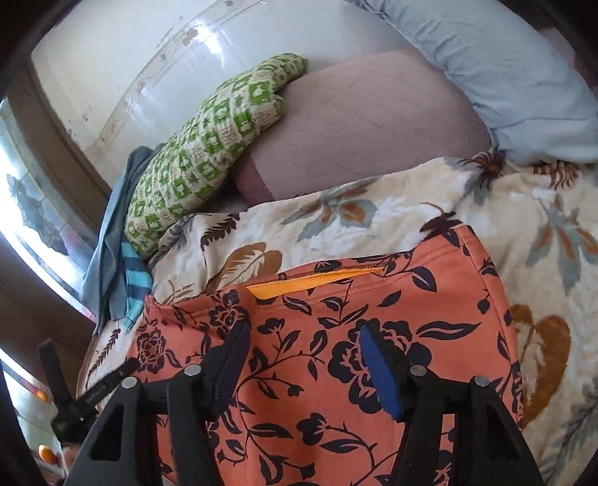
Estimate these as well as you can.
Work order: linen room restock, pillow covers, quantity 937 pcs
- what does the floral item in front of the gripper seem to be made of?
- It seems to be made of woven or knit cloth.
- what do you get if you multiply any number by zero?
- Any number multiplied by zero gives zero.
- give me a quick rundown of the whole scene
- A gripper is reaching over a bed or similar soft surface with a leaf-print cover. A piece of floral fabric lies in front, with several pillows or cushions behind it. There's a bright window area on the left and a pale wall at the back.
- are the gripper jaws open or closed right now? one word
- Open
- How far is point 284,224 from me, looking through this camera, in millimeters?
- Somewhere near 373 millimeters.
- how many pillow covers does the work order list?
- 937 pcs
